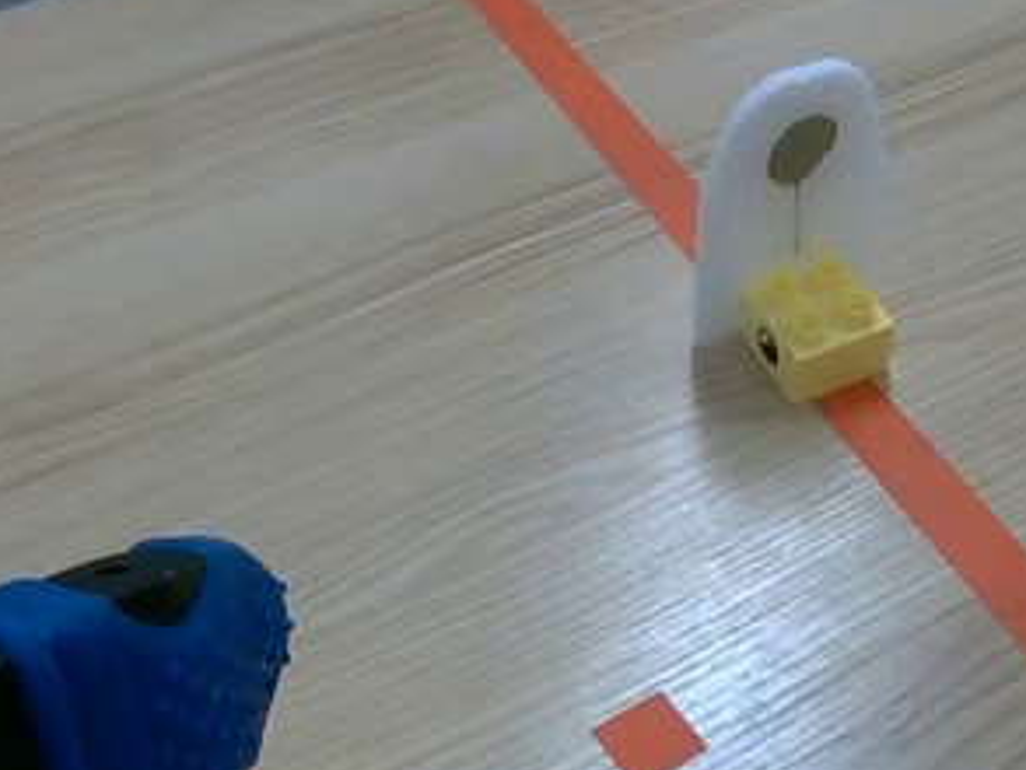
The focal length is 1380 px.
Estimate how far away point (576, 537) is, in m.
0.363
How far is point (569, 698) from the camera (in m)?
0.334
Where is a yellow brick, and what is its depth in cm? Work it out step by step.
Pixel: (817, 323)
Endpoints: (755, 349), (877, 304)
Apparent size = sqrt((877 - 755)^2 + (349 - 304)^2) = 130 px
Actual size ≈ 3.6 cm
Distance from the camera = focal length * actual size / apparent size = 1380 * 3.6 / 130 = 38.2 cm
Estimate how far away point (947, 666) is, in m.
0.339
